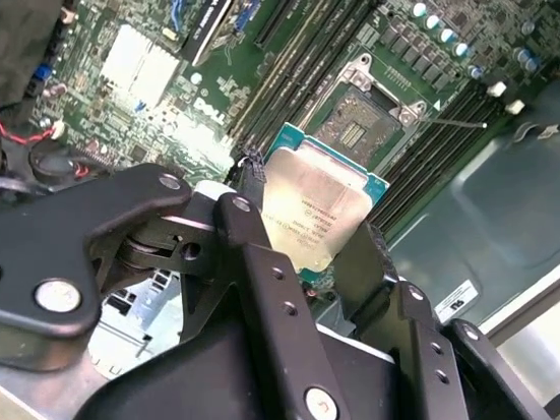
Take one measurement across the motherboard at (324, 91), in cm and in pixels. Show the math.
Physical size: about 37.4 cm
Opposite edges: (43, 91), (537, 91)
Apparent size = 537 - 43 = 494 px
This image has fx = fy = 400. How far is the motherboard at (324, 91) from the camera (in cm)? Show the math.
Depth = focal length * physical size / apparent size = 400 * 37.4 / 494 = 30.3 cm
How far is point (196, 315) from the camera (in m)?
0.103
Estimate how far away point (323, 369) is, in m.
0.071
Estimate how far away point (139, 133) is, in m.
0.322
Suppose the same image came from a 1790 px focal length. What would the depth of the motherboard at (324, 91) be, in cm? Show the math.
Depth = focal length * physical size / apparent size = 1790 * 37.4 / 494 = 135.5 cm
